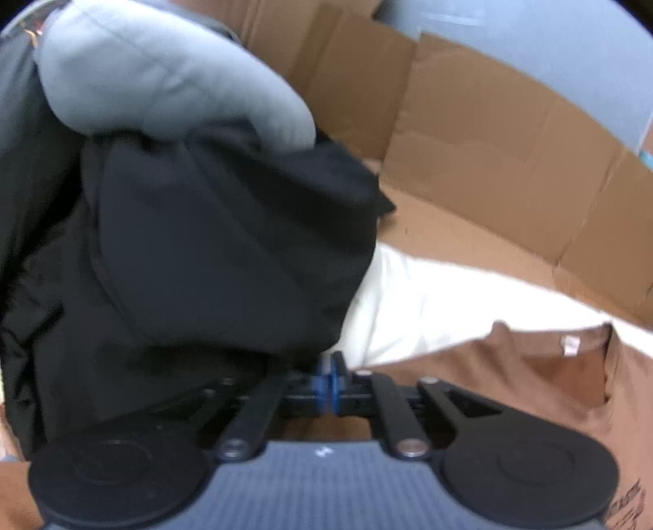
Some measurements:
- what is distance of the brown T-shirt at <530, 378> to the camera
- 7.2 in
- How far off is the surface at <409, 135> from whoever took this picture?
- 13.2 in
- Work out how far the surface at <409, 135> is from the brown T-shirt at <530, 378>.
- 12.1 in
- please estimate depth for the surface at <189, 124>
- 5.4 in
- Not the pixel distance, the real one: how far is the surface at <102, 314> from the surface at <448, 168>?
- 15.1 in
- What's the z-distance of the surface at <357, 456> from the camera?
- 2.2 in
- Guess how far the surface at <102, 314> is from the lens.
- 4.1 in
